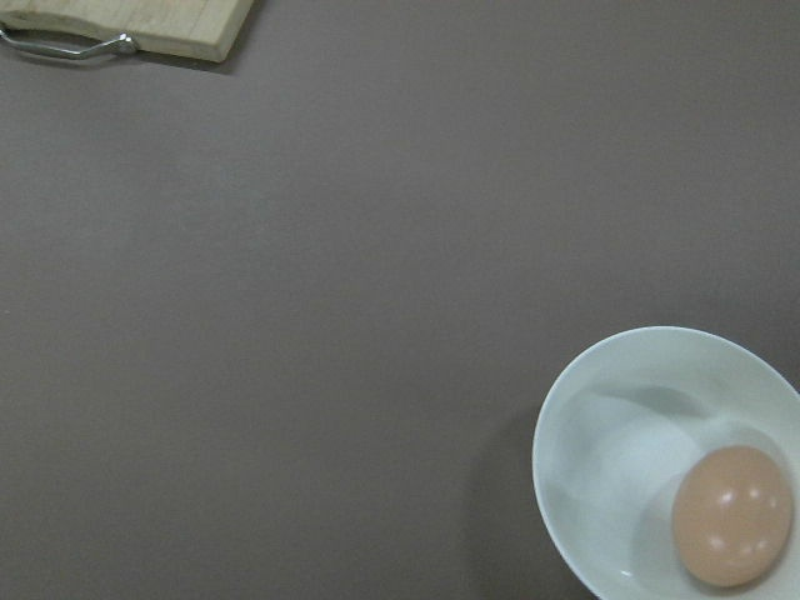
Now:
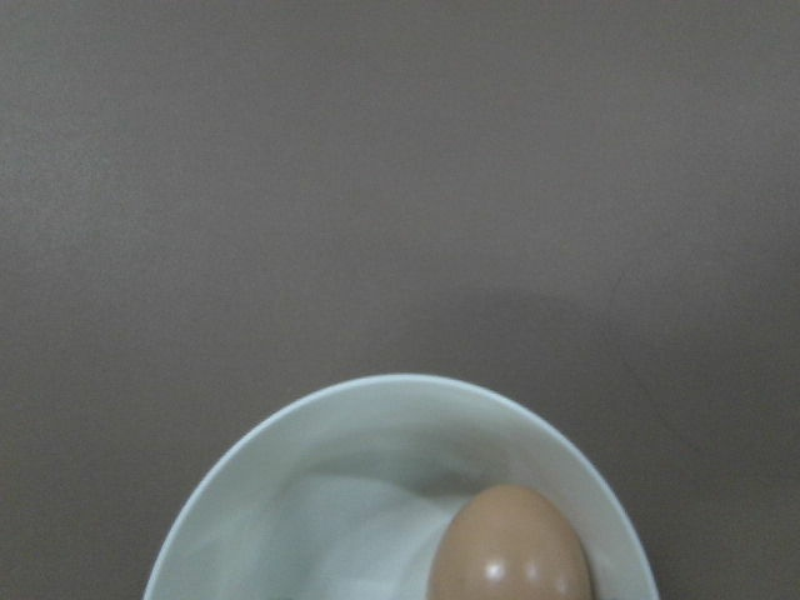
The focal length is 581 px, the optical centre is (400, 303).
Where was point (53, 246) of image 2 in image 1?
[419, 243]
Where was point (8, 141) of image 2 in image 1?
[385, 177]
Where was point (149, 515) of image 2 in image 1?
[490, 407]
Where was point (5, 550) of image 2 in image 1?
[406, 418]
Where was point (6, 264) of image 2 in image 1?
[392, 252]
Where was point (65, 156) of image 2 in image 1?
[422, 188]
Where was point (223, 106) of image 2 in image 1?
[519, 161]
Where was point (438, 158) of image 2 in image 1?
[665, 201]
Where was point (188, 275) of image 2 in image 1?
[504, 267]
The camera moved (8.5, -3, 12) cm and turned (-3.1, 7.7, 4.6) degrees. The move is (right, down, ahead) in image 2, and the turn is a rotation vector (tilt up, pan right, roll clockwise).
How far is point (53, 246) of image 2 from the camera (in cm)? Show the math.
Same point in image 1: (419, 243)
Lens distortion: small
With the camera's turn undone = (419, 243) rotated by (3.1, -7.7, -4.6) degrees = (334, 212)
Shift in x = 334 - 53 = 281 px
Pixels from centre = 334 - 400 = -66 px
Depth = (focal length * move right - pixels from centre * move ahead) / shift = (581 * 8.5 - (-66) * 12) / 281 = (4938.5 - (-792)) / 281 = 5730.5 / 281 = 20.4 cm
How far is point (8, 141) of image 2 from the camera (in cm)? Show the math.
Same point in image 1: (385, 177)
Lens distortion: small
With the camera's turn undone = (385, 177) rotated by (3.1, -7.7, -4.6) degrees = (294, 146)
Shift in x = 294 - 8 = 286 px
Pixels from centre = 294 - 400 = -106 px
Depth = (focal length * move right - pixels from centre * move ahead) / shift = (581 * 8.5 - (-106) * 12) / 286 = (4938.5 - (-1272)) / 286 = 6210.5 / 286 = 21.7 cm
